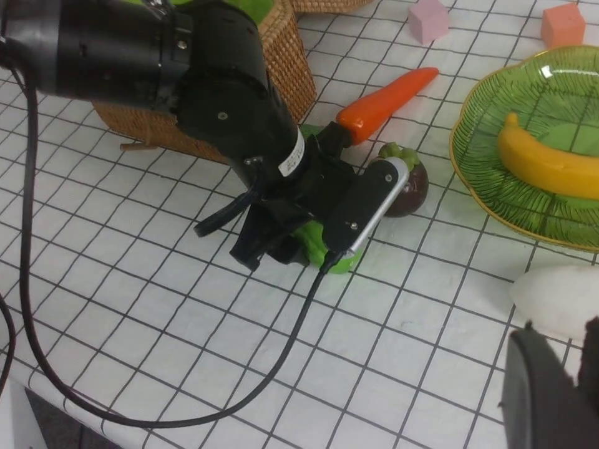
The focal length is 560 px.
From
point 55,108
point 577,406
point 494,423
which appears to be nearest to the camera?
point 577,406

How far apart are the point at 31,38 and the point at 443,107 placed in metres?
0.431

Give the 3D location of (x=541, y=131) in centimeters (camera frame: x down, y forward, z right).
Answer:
(-9.5, 56.2, 24.5)

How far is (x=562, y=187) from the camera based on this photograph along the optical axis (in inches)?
19.24

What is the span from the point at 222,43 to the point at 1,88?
654 millimetres

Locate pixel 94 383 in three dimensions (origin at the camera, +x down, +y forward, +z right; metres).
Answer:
(0.144, 0.524, -0.184)

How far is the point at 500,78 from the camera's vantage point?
22.42 inches

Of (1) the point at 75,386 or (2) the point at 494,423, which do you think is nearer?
(2) the point at 494,423

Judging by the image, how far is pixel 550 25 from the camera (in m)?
0.602

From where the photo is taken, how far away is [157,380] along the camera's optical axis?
50.9cm

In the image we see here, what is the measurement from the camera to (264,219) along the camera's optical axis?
463 millimetres

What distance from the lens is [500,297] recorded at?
0.469m

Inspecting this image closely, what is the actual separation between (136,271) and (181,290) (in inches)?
2.35

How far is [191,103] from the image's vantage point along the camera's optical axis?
34.2 centimetres

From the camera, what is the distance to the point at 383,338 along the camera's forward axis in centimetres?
47.5

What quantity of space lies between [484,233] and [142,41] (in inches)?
13.13

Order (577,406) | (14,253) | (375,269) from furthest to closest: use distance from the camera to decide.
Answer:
1. (14,253)
2. (375,269)
3. (577,406)

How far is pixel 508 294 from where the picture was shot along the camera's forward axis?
0.469m

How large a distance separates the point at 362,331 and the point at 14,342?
13.55 inches

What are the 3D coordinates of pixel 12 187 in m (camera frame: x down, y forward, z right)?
(-0.045, 0.720, -0.348)

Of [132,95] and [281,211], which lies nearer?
[132,95]

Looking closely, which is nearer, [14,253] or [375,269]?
[375,269]

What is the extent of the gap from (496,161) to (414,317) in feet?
0.610
